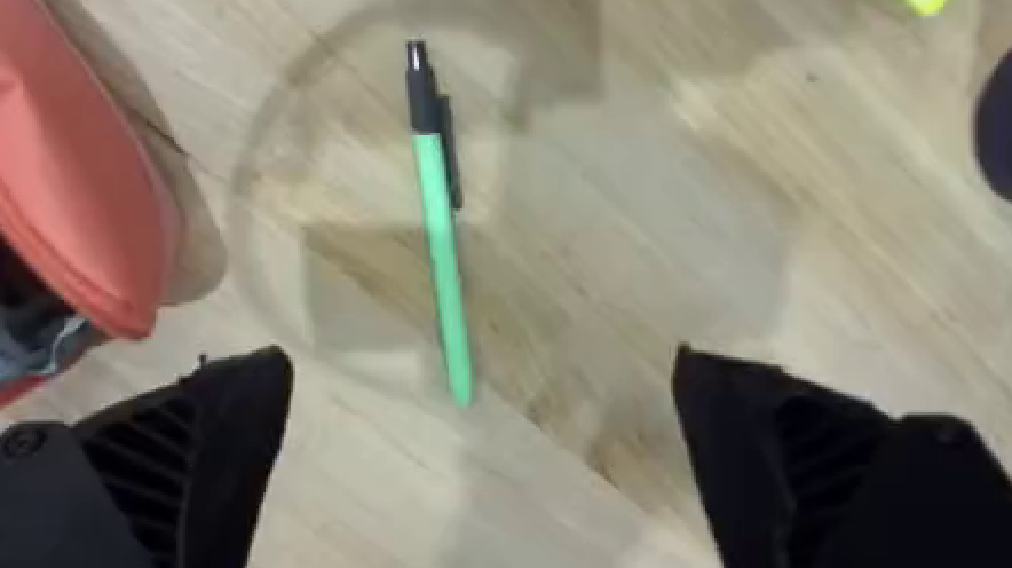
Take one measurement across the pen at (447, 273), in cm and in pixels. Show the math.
Physical size ≈ 14.4 cm
Edges: (421, 41), (463, 405)
Size in the image = √((463 − 421)² + (405 − 41)²) = 366 px
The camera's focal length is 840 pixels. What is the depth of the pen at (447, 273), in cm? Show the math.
Depth = focal length × physical size ÷ size in the image = 840 × 14.4 ÷ 366 = 33.0 cm
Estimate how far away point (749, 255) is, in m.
0.343
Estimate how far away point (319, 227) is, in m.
0.329
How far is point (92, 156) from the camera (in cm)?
26.0
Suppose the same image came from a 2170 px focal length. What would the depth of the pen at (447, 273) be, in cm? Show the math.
Depth = focal length × physical size ÷ size in the image = 2170 × 14.4 ÷ 366 = 85.4 cm
